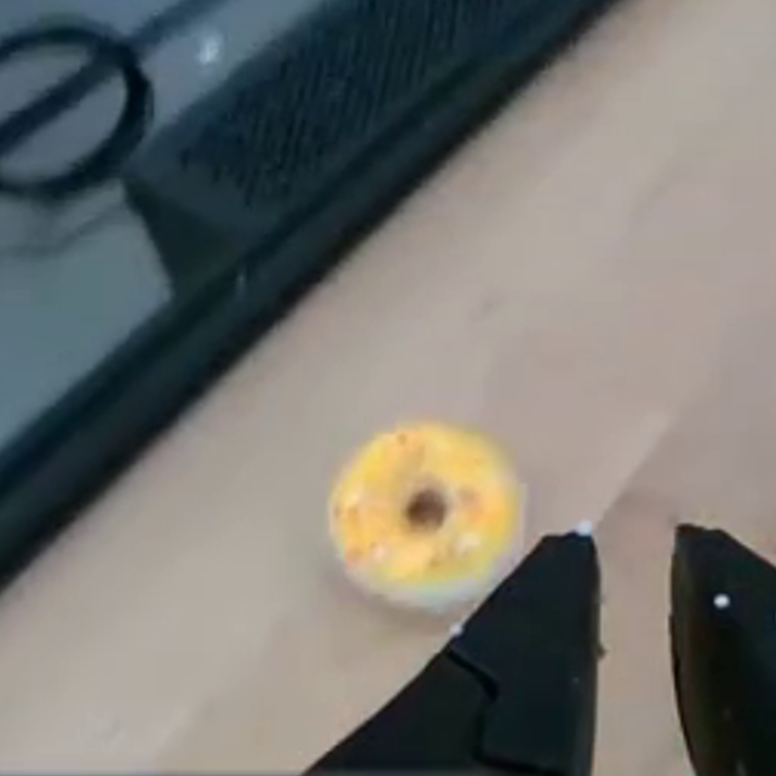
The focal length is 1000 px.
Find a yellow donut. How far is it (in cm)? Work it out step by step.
Position in the image: (423, 506)
Edges: (331, 515), (521, 515)
Apparent size = 521 - 331 = 190 px
True size ≈ 4.6 cm
Depth = focal length * true size / apparent size = 1000 * 4.6 / 190 = 24.2 cm
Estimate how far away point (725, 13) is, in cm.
37.6
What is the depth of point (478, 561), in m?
0.240
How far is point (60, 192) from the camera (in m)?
1.490
